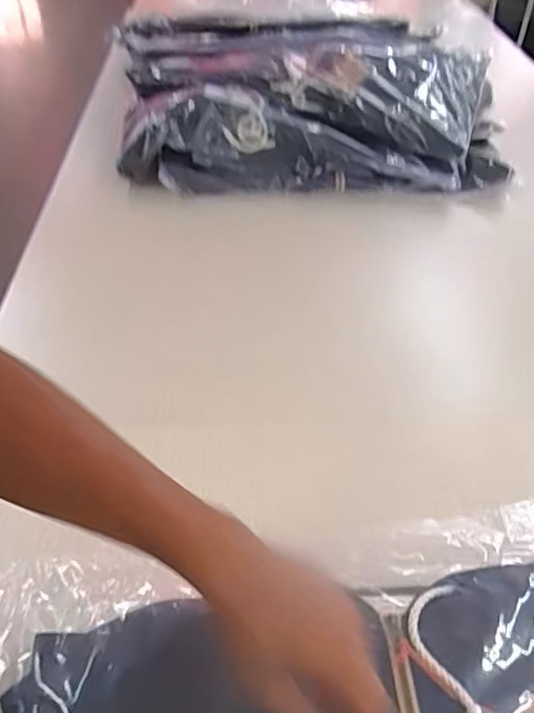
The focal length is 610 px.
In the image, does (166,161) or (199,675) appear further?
(166,161)

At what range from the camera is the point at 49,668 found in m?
0.48

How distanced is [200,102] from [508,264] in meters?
0.65

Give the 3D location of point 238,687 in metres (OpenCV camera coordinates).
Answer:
(-0.021, 0.244, 0.434)

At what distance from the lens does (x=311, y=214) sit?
115.9 cm

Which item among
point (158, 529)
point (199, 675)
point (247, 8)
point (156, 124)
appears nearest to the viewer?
point (158, 529)

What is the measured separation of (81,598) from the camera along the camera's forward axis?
0.54m

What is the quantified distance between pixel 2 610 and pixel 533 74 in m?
1.93

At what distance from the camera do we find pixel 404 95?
1161mm

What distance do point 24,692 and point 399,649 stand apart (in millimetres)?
297

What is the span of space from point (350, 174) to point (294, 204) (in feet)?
0.38

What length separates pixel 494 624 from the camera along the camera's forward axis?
1.552 ft

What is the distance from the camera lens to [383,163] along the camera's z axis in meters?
1.13

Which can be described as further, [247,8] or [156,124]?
[247,8]

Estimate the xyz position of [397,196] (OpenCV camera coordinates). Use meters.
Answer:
(0.243, -0.293, 1.152)

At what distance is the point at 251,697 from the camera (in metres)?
0.43

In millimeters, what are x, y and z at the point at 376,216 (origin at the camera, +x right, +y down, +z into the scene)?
(207, -261, 1171)

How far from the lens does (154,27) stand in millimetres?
1381

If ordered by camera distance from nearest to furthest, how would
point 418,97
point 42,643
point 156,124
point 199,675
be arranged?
point 199,675 → point 42,643 → point 156,124 → point 418,97

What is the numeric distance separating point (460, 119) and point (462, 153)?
95 millimetres

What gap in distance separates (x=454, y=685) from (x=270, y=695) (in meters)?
0.14

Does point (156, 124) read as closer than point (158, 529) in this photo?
No

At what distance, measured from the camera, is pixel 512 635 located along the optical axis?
18.37 inches
